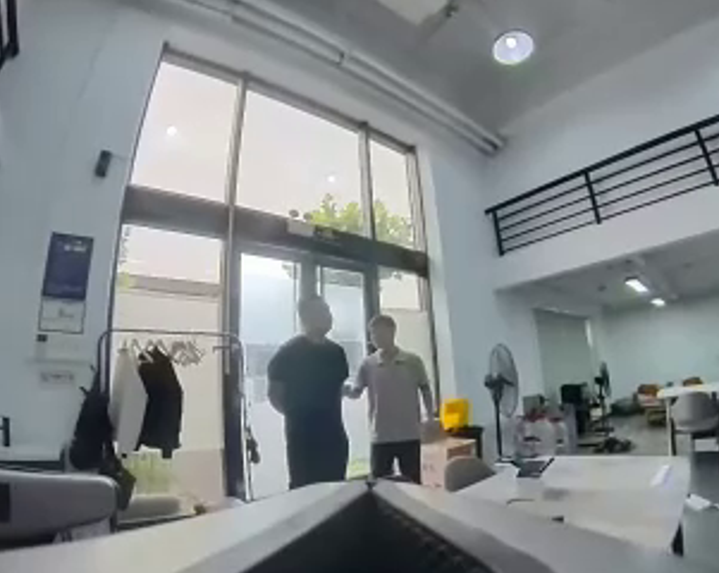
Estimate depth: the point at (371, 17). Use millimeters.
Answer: 4202 mm or so.
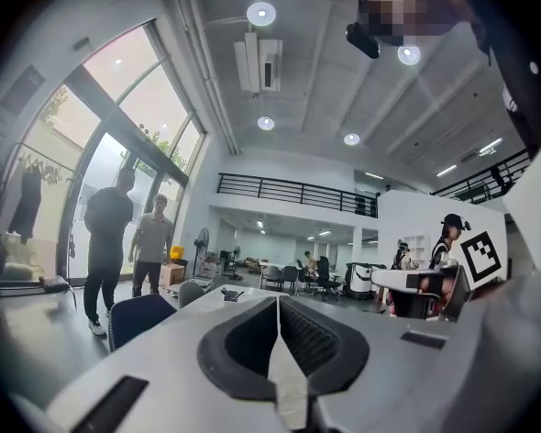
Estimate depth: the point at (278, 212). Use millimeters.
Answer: 4416 mm or so.
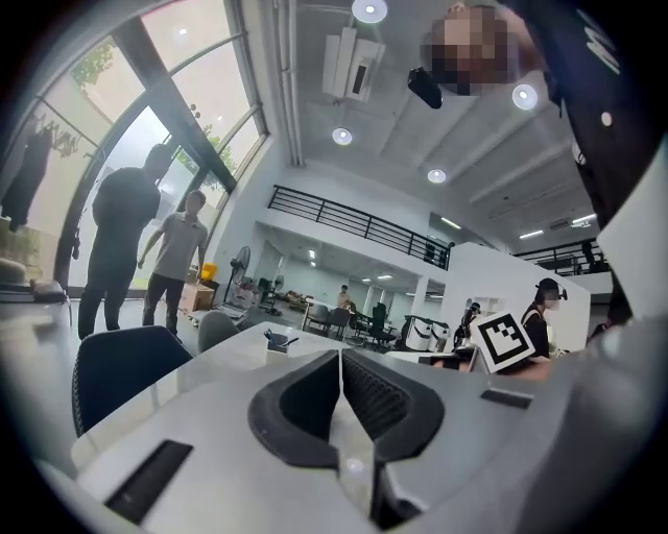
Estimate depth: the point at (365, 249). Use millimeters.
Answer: 4261 mm or so.
